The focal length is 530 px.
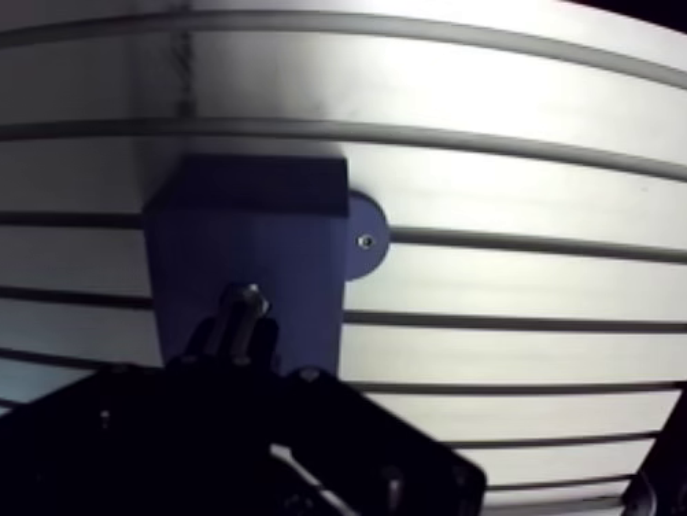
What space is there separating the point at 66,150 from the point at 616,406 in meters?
0.373

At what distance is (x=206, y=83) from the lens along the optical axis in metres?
0.222

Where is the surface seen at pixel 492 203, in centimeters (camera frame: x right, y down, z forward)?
(7.3, -2.7, 25.0)

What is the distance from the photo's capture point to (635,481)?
14.87 inches

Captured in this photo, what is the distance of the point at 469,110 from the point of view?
22.8 centimetres

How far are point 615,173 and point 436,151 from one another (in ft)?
0.315

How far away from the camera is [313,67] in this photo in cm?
22.0

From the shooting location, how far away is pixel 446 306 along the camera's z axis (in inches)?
10.90

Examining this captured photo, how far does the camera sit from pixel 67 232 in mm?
257

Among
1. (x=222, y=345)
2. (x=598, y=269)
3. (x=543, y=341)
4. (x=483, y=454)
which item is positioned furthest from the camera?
(x=483, y=454)

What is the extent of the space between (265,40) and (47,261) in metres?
0.173

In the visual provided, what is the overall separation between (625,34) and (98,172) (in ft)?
0.877

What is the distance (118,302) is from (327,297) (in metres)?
0.152

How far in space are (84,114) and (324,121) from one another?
0.117 m

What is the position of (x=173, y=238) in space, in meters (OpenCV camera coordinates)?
(-0.061, -0.007, 0.181)

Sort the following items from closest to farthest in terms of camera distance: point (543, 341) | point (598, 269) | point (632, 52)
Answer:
1. point (632, 52)
2. point (598, 269)
3. point (543, 341)

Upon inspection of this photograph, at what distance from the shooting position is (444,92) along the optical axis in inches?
8.86

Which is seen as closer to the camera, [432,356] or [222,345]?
[222,345]

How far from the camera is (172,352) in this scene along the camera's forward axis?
7.94 inches

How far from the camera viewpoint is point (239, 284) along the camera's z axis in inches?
7.38

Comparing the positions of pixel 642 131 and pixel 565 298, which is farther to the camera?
pixel 565 298

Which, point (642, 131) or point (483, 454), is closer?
point (642, 131)

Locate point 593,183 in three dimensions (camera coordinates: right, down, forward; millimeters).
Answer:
(127, -39, 244)
